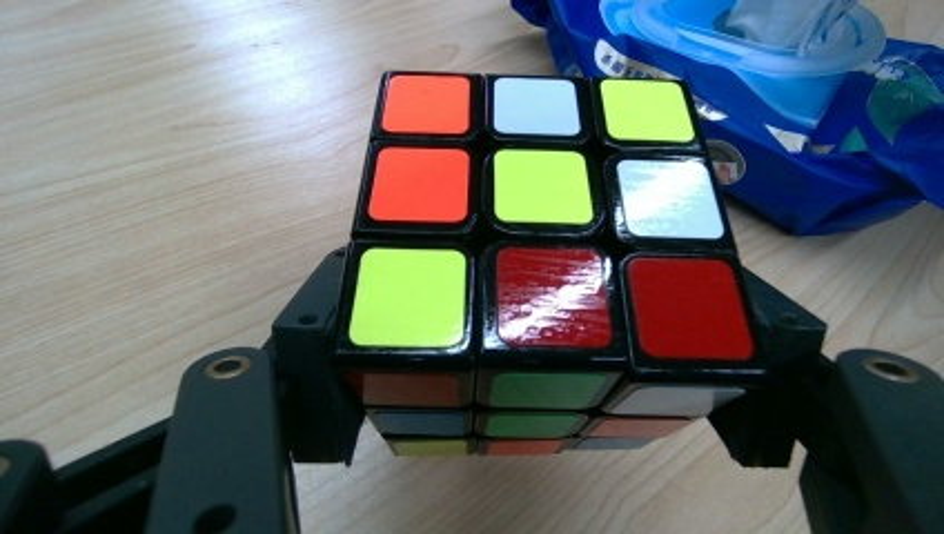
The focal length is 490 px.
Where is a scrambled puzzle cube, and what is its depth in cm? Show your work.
Position in the image: (546, 223)
Edge pixels: (348, 263), (738, 263)
Apparent size = 738 - 348 = 390 px
Actual size: about 5.9 cm
Distance from the camera = focal length * actual size / apparent size = 490 * 5.9 / 390 = 7.4 cm
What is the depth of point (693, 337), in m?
0.068
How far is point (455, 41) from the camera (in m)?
0.255
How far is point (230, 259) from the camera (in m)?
0.169
